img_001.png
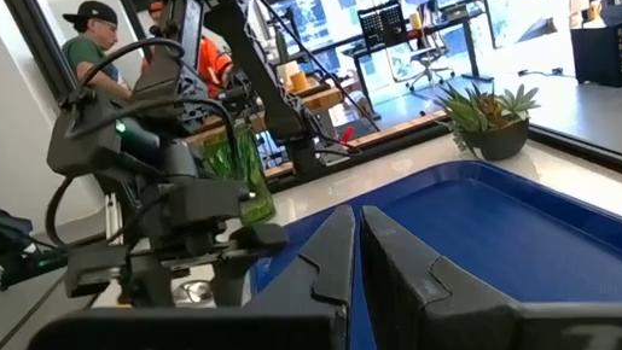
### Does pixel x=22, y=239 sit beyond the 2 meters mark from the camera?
No.

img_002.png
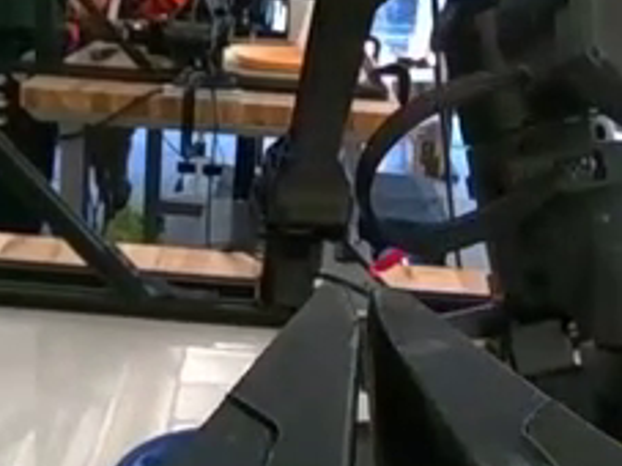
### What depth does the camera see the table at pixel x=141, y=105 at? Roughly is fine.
1.72 meters.

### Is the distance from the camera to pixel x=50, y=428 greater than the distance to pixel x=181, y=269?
No.

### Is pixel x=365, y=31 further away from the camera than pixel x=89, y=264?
No.

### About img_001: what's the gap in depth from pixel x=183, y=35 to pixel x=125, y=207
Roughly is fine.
0.30 meters.

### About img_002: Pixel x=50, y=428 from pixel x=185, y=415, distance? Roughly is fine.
0.09 meters.

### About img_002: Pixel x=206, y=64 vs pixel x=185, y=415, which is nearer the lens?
Pixel x=185, y=415.

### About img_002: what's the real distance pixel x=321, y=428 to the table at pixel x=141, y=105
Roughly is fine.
1.71 meters.

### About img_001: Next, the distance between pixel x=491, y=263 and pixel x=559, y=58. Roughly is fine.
4.18 meters.

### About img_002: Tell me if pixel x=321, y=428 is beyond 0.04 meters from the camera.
Yes.

